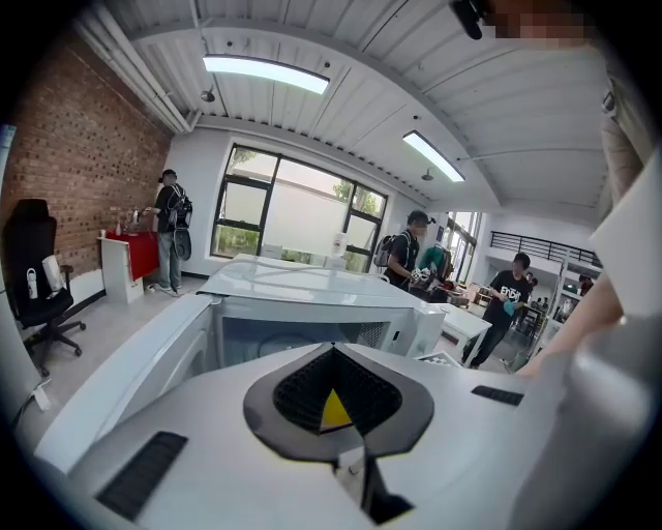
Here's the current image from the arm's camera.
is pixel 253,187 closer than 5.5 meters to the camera yes
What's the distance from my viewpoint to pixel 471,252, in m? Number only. 5.26
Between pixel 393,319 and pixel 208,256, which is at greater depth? pixel 208,256
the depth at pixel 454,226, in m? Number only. 4.48
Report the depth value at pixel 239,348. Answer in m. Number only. 0.32
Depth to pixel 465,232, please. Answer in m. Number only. 4.83
